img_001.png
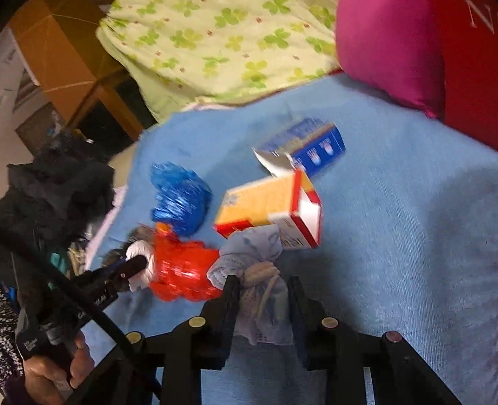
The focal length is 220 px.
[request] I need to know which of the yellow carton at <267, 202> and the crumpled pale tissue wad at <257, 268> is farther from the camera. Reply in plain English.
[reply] From the camera's viewpoint, the farther of the yellow carton at <267, 202> and the crumpled pale tissue wad at <257, 268> is the yellow carton.
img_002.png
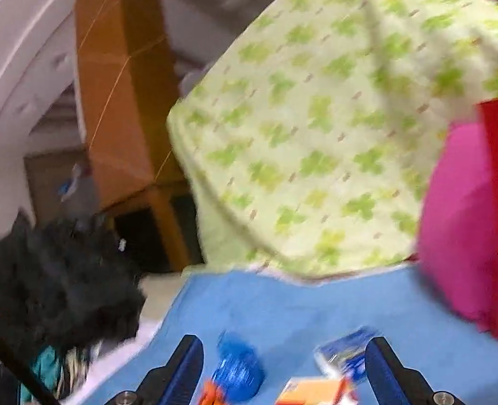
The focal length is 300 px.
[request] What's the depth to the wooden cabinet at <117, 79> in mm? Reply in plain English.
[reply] In this image, the depth of the wooden cabinet at <117, 79> is roughly 1154 millimetres.
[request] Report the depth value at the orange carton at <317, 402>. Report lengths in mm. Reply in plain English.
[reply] Along the camera's viewing axis, the orange carton at <317, 402> is 255 millimetres out.
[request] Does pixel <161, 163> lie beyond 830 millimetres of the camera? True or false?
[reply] true
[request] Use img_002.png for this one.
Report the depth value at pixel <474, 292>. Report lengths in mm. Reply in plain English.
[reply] The distance between the camera and pixel <474, 292> comes out to 343 millimetres.
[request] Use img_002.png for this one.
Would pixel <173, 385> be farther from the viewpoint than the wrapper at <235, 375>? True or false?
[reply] false
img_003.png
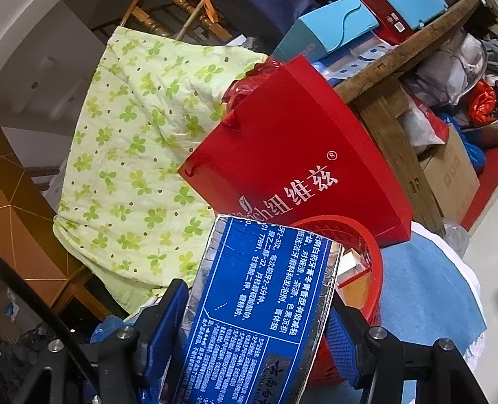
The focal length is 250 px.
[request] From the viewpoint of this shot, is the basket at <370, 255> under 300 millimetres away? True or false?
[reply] true
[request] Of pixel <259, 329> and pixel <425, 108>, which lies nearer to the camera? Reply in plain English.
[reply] For pixel <259, 329> versus pixel <425, 108>, closer to the camera is pixel <259, 329>.
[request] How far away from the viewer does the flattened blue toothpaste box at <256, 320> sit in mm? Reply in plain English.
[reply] As far as I can tell, the flattened blue toothpaste box at <256, 320> is 91 millimetres from the camera.
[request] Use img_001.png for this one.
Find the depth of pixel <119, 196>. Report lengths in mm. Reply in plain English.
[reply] The distance between the lens and pixel <119, 196> is 644 millimetres.
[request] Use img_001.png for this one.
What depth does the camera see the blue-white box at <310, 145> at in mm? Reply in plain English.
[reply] Seen from the camera, the blue-white box at <310, 145> lies at a depth of 223 millimetres.
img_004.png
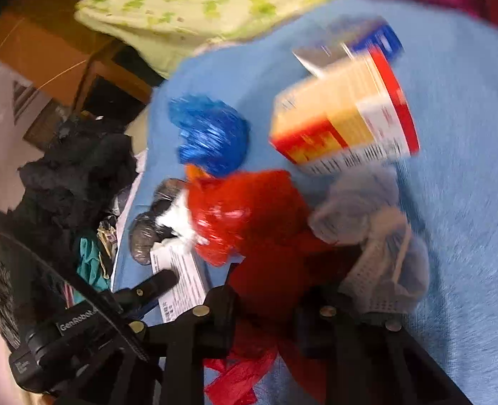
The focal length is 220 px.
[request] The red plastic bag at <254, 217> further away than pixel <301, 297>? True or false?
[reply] true
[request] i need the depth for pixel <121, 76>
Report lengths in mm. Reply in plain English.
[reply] Pixel <121, 76> sits 691 millimetres from the camera.
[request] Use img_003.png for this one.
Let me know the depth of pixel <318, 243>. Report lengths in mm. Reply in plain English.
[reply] Pixel <318, 243> lies at roughly 105 millimetres from the camera.
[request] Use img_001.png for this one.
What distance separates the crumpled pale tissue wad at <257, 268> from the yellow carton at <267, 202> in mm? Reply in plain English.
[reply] The estimated distance from the yellow carton at <267, 202> to the crumpled pale tissue wad at <257, 268> is 63 millimetres.
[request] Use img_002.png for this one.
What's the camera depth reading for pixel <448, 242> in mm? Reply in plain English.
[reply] Measured from the camera, pixel <448, 242> is 412 millimetres away.
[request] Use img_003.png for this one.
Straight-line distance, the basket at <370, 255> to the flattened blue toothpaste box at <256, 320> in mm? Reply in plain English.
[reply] Taking depth into account, the basket at <370, 255> and the flattened blue toothpaste box at <256, 320> are 179 millimetres apart.
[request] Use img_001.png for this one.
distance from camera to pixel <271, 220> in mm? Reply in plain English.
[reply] Looking through the camera, pixel <271, 220> is about 157 millimetres away.
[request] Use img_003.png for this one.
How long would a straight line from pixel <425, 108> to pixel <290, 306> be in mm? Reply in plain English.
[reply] distance from pixel <425, 108> to pixel <290, 306> is roughly 835 millimetres
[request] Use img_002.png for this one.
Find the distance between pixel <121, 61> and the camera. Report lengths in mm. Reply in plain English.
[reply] The distance between the lens and pixel <121, 61> is 1136 millimetres.
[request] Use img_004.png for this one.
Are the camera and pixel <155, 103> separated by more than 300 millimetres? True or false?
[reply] true
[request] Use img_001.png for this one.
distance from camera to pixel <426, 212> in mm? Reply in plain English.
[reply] Pixel <426, 212> appears at a camera distance of 144 millimetres.
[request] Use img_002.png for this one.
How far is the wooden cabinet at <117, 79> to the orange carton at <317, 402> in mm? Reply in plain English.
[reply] The distance of the wooden cabinet at <117, 79> from the orange carton at <317, 402> is about 1361 millimetres.
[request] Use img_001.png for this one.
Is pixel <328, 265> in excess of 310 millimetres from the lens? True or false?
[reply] false
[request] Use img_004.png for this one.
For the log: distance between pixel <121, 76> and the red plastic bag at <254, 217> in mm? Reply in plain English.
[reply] Going straight from pixel <121, 76> to the red plastic bag at <254, 217> covers 962 millimetres.
